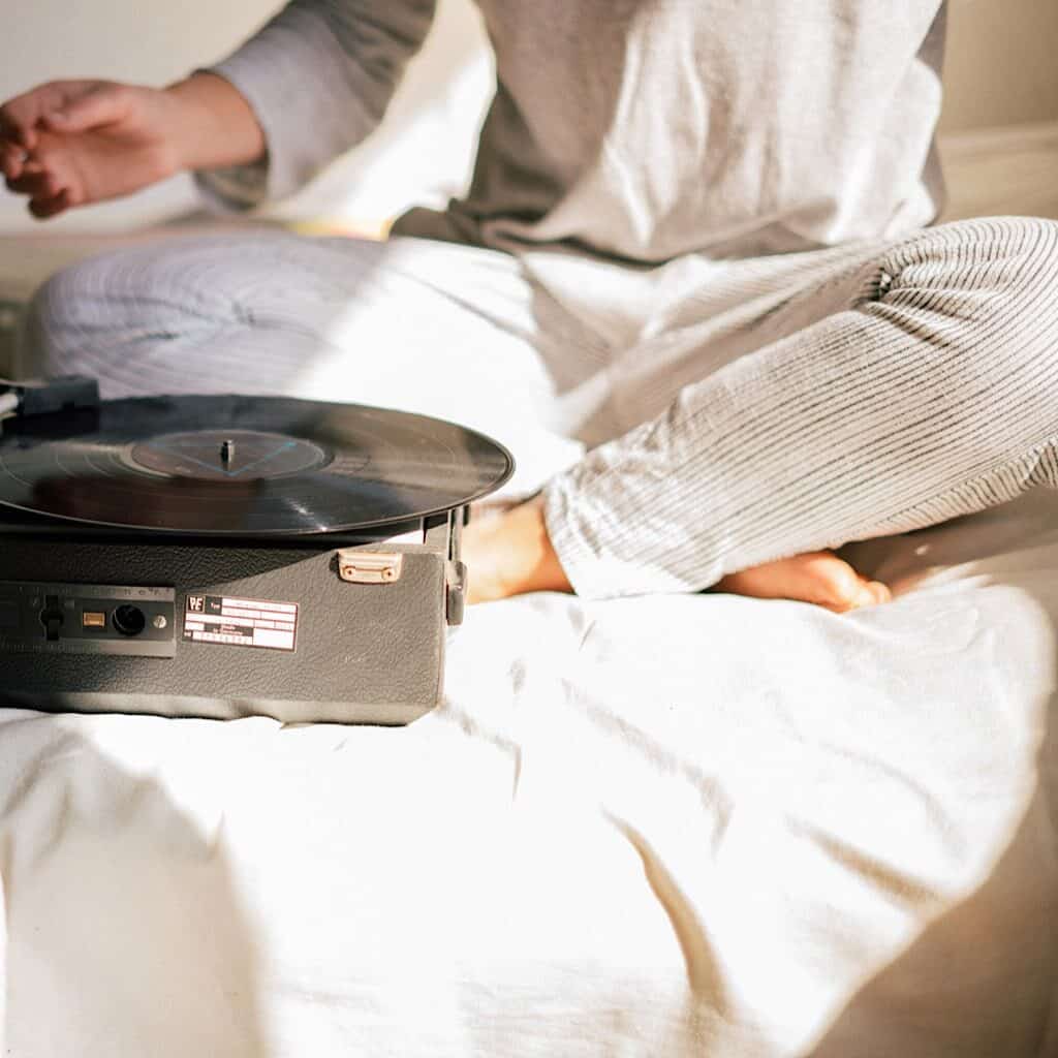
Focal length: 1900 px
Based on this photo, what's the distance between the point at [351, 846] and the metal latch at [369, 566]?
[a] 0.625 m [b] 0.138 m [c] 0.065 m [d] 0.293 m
[b] 0.138 m

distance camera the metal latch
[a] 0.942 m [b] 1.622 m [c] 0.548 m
[a] 0.942 m

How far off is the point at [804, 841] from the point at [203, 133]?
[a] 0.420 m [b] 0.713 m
[b] 0.713 m

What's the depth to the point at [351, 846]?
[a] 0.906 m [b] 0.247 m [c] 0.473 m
[a] 0.906 m

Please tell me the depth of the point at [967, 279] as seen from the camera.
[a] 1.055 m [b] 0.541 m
[a] 1.055 m

